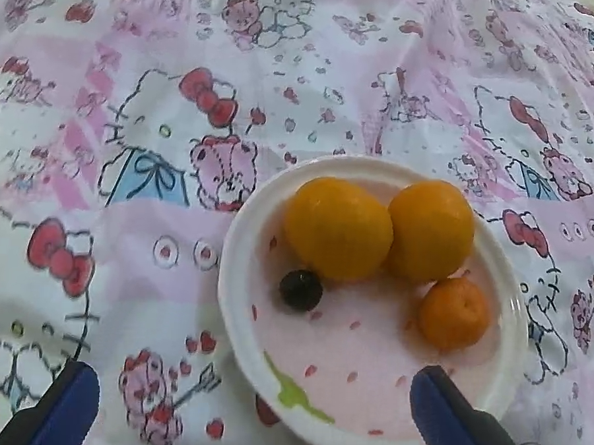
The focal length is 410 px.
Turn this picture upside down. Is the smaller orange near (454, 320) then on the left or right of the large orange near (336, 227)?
left
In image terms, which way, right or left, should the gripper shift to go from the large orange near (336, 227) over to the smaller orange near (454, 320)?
right
